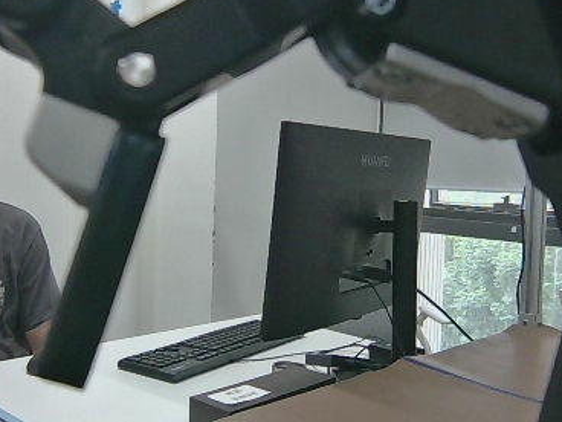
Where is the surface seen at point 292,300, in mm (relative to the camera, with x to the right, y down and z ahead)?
(17, 133, 1060)

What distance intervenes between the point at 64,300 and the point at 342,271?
107.0cm

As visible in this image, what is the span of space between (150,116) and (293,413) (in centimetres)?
76.1

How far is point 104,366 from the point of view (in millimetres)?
1306

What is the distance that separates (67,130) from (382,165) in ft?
3.74

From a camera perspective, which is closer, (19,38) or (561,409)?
(19,38)

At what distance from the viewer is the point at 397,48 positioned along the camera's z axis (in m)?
0.11

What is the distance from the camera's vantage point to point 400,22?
109 millimetres

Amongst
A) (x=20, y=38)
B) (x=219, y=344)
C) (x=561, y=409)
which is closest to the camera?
(x=20, y=38)

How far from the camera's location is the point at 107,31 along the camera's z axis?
10.2 centimetres

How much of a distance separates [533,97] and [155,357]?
4.185 ft

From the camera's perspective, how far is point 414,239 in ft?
3.83

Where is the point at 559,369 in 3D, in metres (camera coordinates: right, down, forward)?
(0.052, 0.030, 0.136)

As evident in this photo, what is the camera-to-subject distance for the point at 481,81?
0.12m

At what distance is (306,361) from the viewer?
50.25 inches

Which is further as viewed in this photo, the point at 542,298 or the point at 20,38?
the point at 542,298

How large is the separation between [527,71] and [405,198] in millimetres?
1210

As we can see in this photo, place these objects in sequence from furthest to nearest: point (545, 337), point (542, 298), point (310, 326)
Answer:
1. point (542, 298)
2. point (545, 337)
3. point (310, 326)

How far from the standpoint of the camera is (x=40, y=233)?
1.55 m

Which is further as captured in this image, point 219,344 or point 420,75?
point 219,344

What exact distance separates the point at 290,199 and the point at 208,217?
54.33 inches

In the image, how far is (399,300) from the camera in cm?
117.7

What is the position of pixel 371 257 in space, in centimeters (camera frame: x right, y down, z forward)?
(15.7, 8.1, 123.5)
